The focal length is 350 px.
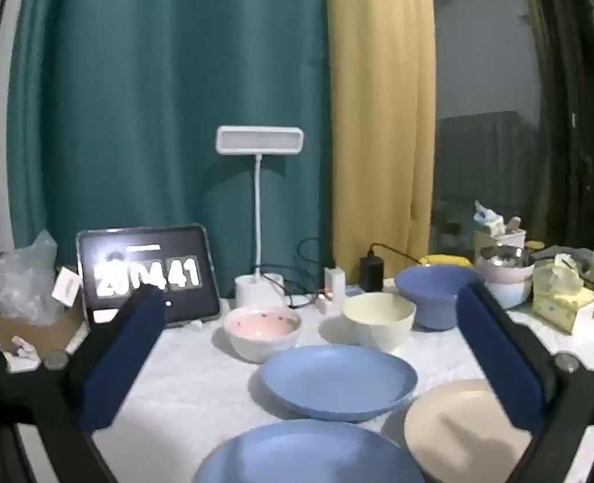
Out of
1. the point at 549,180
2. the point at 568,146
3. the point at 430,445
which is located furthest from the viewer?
the point at 549,180

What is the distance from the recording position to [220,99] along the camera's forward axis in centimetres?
60.2

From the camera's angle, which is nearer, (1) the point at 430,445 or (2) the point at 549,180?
(1) the point at 430,445

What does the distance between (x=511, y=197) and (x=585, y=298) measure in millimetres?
934

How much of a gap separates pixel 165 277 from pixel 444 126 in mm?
983

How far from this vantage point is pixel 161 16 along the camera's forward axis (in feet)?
1.75

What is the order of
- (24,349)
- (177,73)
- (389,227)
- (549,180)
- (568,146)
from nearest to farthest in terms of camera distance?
(24,349)
(177,73)
(389,227)
(568,146)
(549,180)

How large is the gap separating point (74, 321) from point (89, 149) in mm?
310

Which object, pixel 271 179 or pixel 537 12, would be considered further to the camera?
pixel 537 12

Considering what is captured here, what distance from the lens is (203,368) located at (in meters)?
0.47

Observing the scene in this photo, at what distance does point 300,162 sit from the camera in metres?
0.68

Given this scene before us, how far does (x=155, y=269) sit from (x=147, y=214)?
12.1cm

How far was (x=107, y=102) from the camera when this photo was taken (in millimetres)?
545

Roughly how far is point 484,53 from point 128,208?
127.5 centimetres

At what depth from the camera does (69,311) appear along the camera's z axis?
472 mm

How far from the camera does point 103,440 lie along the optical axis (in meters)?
0.30

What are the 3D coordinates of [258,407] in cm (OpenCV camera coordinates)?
(-4.8, 20.5, 39.6)

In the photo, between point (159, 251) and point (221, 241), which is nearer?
point (159, 251)

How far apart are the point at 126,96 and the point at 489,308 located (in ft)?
2.16

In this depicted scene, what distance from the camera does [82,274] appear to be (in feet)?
1.68

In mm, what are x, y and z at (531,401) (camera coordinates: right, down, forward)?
(56, 42, 66)

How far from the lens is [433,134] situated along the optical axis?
0.67 meters

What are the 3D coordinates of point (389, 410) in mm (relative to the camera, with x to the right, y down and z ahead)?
(97, 187, 345)
